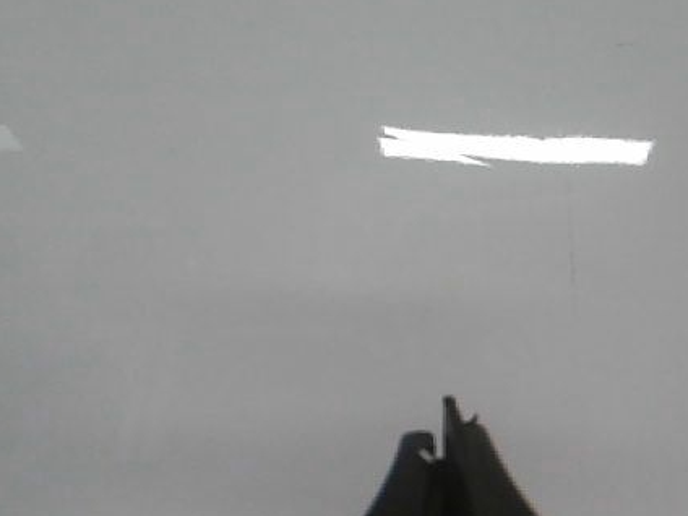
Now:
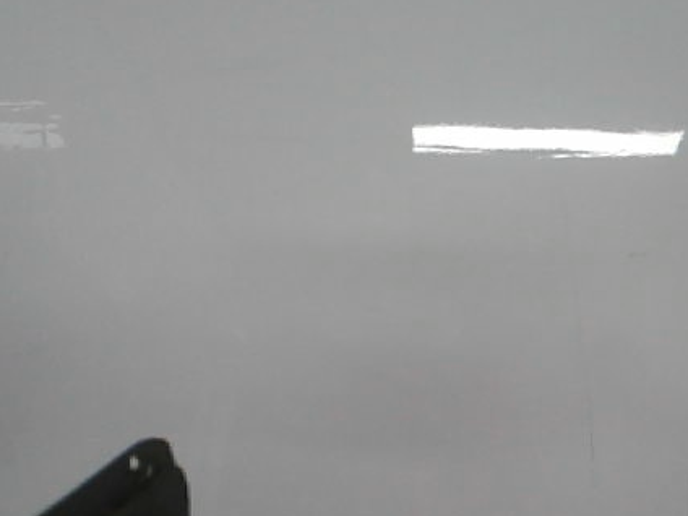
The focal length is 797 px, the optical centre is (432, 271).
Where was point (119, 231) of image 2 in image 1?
[27, 21]
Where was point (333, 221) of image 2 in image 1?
[278, 13]
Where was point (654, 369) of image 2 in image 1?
[644, 185]
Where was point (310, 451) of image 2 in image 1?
[250, 285]
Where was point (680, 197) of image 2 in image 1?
out of view
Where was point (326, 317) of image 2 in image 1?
[270, 126]
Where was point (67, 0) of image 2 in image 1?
out of view
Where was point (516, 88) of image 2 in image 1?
out of view
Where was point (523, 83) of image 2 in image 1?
out of view
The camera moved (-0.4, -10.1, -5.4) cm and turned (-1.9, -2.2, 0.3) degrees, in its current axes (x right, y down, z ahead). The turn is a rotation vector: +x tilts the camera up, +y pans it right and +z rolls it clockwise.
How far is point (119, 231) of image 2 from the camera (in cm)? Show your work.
In image 1: (27, 21)
Lens distortion: small
With the camera's turn undone = (27, 21) rotated by (1.9, 2.2, -0.3) degrees = (59, -1)
Shift in y = -1 - 231 = -232 px
Pixels from centre = -1 - 271 = -272 px
Depth = (focal length * move down - pixels from centre * move ahead) / shift = (797 * (-10.1) - (-272) * (-5.4)) / (-232) = (-8049.7 - 1468.8) / (-232) = -9518.5 / (-232) = 41.0 cm
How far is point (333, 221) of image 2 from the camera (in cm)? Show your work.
In image 1: (278, 13)
Lens distortion: small
With the camera's turn undone = (278, 13) rotated by (1.9, 2.2, -0.3) degrees = (307, -14)
Shift in y = -14 - 221 = -235 px
Pixels from centre = -14 - 271 = -285 px
Depth = (focal length * move down - pixels from centre * move ahead) / shift = (797 * (-10.1) - (-285) * (-5.4)) / (-235) = (-8049.7 - 1539) / (-235) = -9588.7 / (-235) = 40.8 cm
